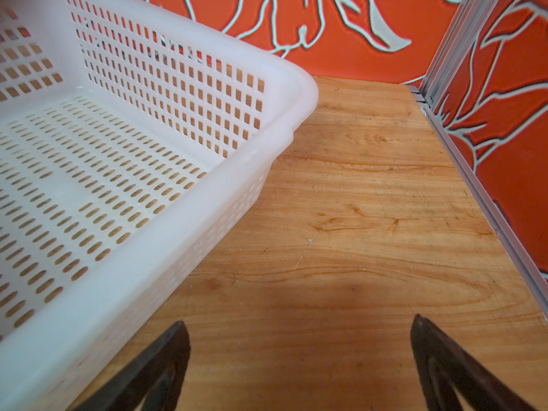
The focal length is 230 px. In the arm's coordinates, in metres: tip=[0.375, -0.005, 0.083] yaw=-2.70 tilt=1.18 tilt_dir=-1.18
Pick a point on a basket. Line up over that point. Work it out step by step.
Basket: pixel (140, 117)
Where the gripper would land: (290, 362)
Gap right in the picture ~ -0.177 m
Gap up in the picture ~ 0.209 m
Picture right, in the arm's axes = (cos(yaw), sin(yaw)) = (cos(-2.70), sin(-2.70)) = (-0.904, -0.427)
Picture up, in the arm's axes = (-sin(yaw), cos(yaw)) = (0.427, -0.904)
Move = gap right * picture right + gap up * picture up = -0.177 * (-0.904, -0.427) + 0.209 * (0.427, -0.904) = (0.249, -0.113) m
Target = tip + move = (0.375, -0.005) + (0.249, -0.113) = (0.624, -0.118) m
Distance to move = sqrt(0.249**2 + (-0.113)**2) = 0.273 m
Lined up before the move (within 0.02 m)? 0.273 >= 0.02, so no
